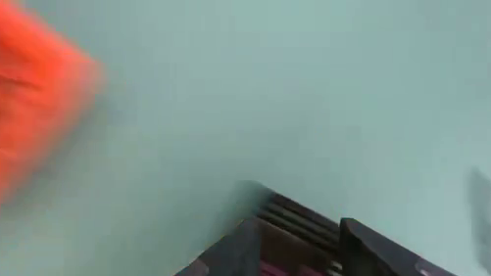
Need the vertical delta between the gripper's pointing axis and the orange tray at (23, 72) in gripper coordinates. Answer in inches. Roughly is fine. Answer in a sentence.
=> Shift 2 inches up to line up.
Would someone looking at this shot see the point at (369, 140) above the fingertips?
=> Yes.
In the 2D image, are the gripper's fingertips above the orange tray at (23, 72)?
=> No.
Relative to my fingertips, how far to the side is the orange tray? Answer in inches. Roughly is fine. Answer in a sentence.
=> I'd say 6 inches left.
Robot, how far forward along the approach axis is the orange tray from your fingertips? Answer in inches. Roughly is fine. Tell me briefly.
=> Around 3 inches to go.
